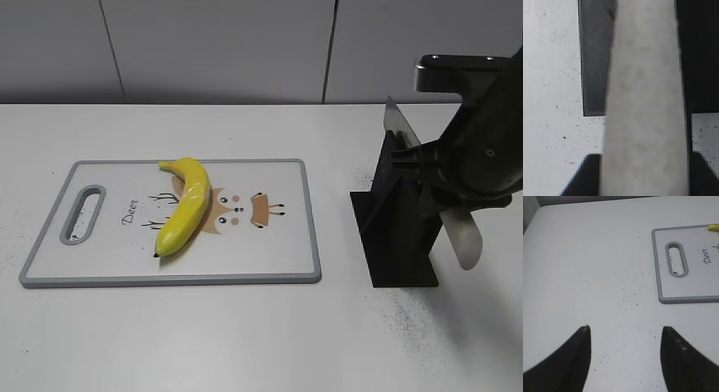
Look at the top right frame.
(1) Quick one: depth of the knife handle at (644,90) (cm)?
Solution: 9.8
(2) Where along the depth axis is the surface at (628,136), counting from the camera (cm)?
Solution: 9.6
(3) Quick one: depth of the surface at (530,69) (cm)?
Solution: 25.7
(4) How far does the surface at (544,41) lie from the point of view of this shot (cm)?
Solution: 25.5
(5) How far is the surface at (697,30) from me, looking through this camera (cm)?
Solution: 24.3
